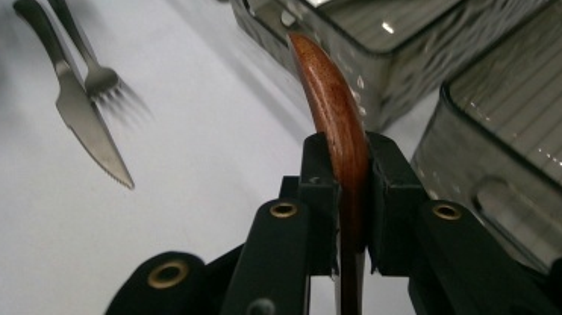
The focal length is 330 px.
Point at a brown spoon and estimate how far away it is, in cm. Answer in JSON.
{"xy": [332, 105], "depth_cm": 8.7}
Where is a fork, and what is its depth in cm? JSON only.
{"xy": [102, 82], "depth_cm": 23.8}
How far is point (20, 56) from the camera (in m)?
0.261
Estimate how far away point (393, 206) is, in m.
0.072
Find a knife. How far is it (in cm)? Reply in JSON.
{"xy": [81, 114], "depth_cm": 22.5}
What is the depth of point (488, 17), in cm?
18.5
